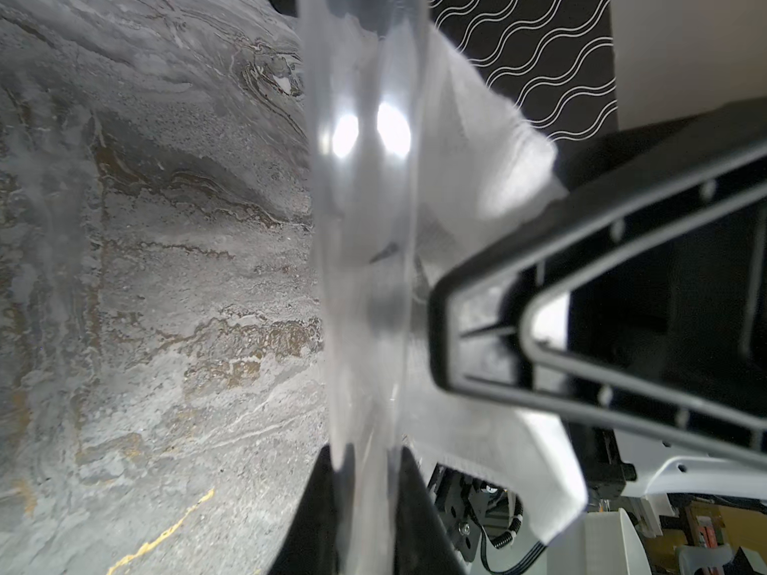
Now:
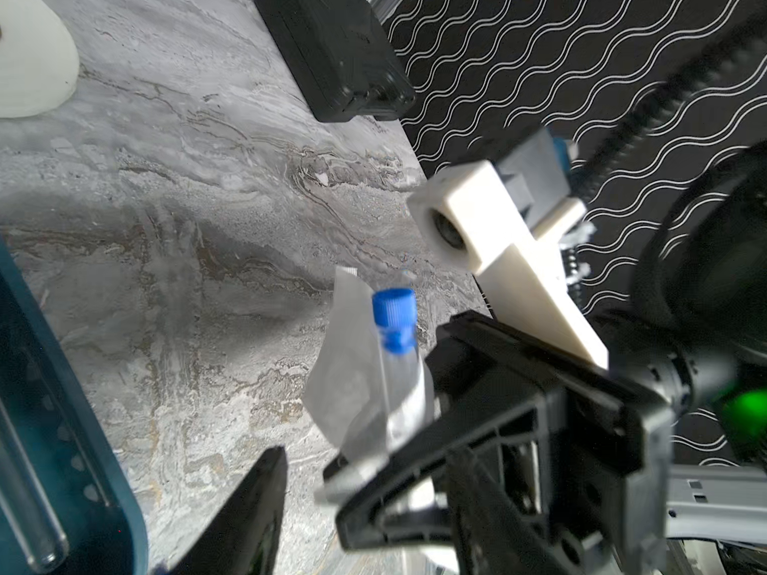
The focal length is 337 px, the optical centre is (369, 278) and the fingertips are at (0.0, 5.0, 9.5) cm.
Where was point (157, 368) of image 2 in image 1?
[24, 315]
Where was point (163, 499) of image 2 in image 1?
[39, 506]
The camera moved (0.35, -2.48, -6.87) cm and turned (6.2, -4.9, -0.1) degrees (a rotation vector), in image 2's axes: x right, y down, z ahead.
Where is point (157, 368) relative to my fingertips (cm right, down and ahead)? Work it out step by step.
In image 1: (24, 315)
Lens distortion: small
With the camera's turn undone = (24, 315) rotated by (-6.2, 4.9, 0.1) degrees = (73, 348)
Disparity in x = 73 - 157 = -84 px
Pixels from centre = 73 - 369 = -296 px
Depth = (focal length * move right - pixels from centre * move ahead) / disparity = (337 * 0.35 - (-296) * (-6.87)) / (-84) = (117.95 - 2033.52) / (-84) = -1915.57 / (-84) = 22.8 cm
Right of the camera: about -14.4 cm
Down from the camera: about 5.7 cm
Offset = (right, down, depth) - fingertips = (-14.4, 5.7, 22.8) - (0.0, 5.0, 9.5) = (-14.4, 0.7, 13.3) cm
If I closed now, would that point be between the fingertips? no
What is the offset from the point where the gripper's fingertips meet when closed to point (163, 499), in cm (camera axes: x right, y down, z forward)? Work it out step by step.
In image 1: (39, 506)
Lens distortion: small
With the camera's turn undone = (39, 506) rotated by (-6.2, 4.9, 0.1) degrees = (68, 542)
Disparity in x = 68 - 163 = -95 px
Pixels from centre = 68 - 369 = -301 px
Depth = (focal length * move right - pixels from centre * move ahead) / disparity = (337 * 0.35 - (-301) * (-6.87)) / (-95) = (117.95 - 2067.87) / (-95) = -1949.92 / (-95) = 20.5 cm
Right of the camera: about -12.6 cm
Down from the camera: about 12.6 cm
Offset = (right, down, depth) - fingertips = (-12.6, 12.6, 20.5) - (0.0, 5.0, 9.5) = (-12.6, 7.6, 11.0) cm
If I closed now, would that point be between the fingertips? no
